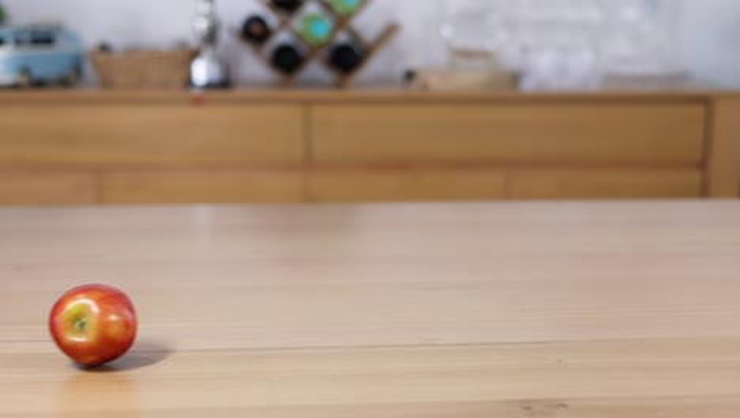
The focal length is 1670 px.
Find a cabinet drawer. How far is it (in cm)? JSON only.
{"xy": [511, 132], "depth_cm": 302.4}
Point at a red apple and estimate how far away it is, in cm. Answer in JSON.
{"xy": [94, 325], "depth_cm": 168.2}
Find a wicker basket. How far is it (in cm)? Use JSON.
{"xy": [144, 68], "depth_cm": 304.5}
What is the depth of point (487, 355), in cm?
170.3
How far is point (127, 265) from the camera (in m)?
1.91
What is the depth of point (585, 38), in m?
3.31
